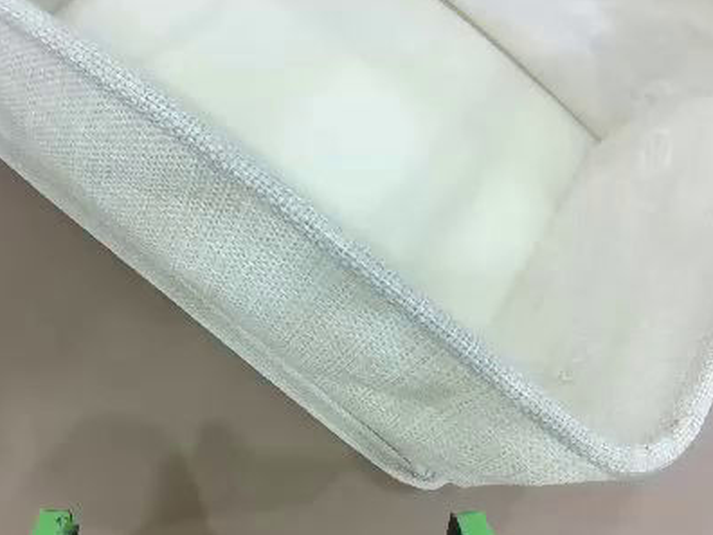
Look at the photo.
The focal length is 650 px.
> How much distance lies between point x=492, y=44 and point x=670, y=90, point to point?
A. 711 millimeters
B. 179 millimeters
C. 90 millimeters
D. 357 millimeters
C
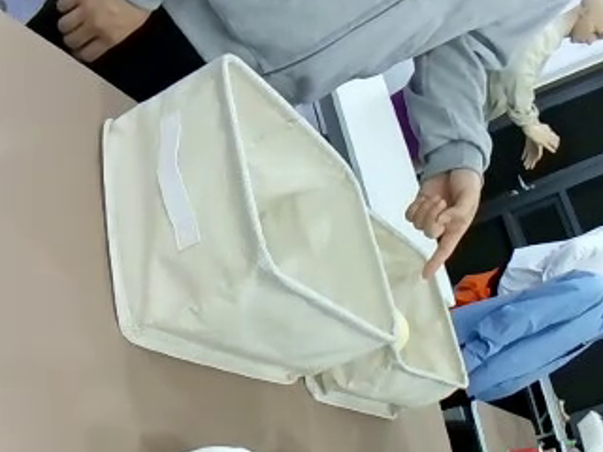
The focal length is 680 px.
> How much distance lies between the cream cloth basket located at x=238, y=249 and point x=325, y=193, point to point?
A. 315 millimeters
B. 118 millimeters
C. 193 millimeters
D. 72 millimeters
A
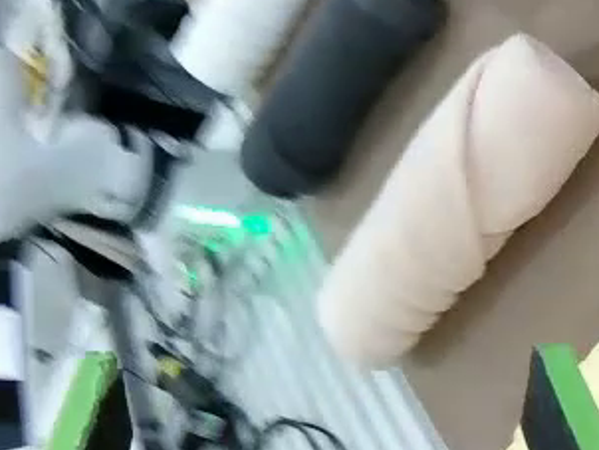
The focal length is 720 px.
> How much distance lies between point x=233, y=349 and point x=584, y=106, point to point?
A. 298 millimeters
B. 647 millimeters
B
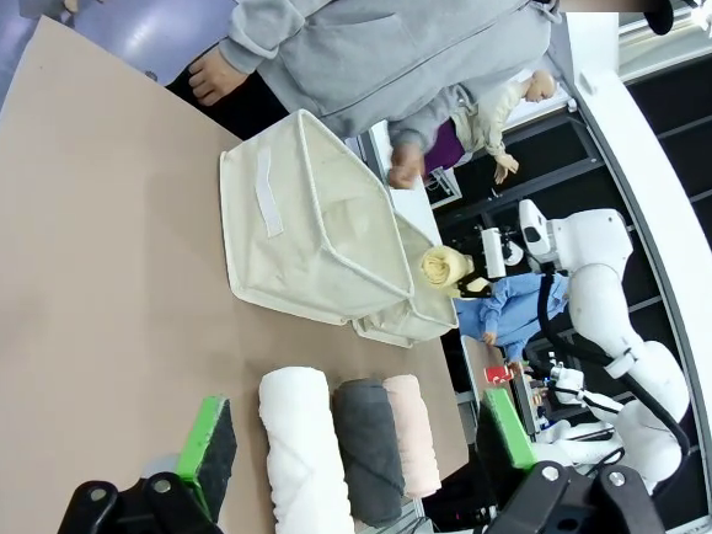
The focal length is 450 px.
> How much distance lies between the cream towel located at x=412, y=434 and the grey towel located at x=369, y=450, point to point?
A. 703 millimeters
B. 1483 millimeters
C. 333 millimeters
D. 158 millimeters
D
